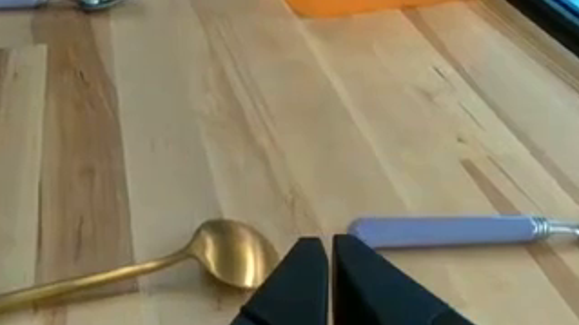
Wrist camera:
Operator: I wonder if the surface at (369, 118) is further away from the camera than the gold spoon at (44, 293). (yes/no)
Robot: Yes.
Operator: How far is the gold spoon at (44, 293) from the surface at (369, 118)? Roughly is fine.
Robot: Approx. 0.21 m.
Operator: which one is more distant the surface at (353, 39) or the surface at (394, 155)
Robot: The surface at (353, 39).
Operator: Between the surface at (240, 0) and the surface at (374, 189), what's closest to the camera?
Robot: The surface at (374, 189).
Operator: What depth does the camera see the surface at (451, 198) at? Roughly is fine.
Robot: Approx. 0.31 m.
Operator: please estimate depth for the surface at (113, 62)
Roughly is fine.
Robot: Approx. 0.39 m.
Operator: How far apart, point to point, are the surface at (240, 0) and the surface at (374, 189)? Roughly is fine.
Robot: Approx. 0.23 m.
Operator: Find the distance between the surface at (353, 39) and the surface at (451, 198). Roughly is fine.
Robot: Approx. 0.17 m.
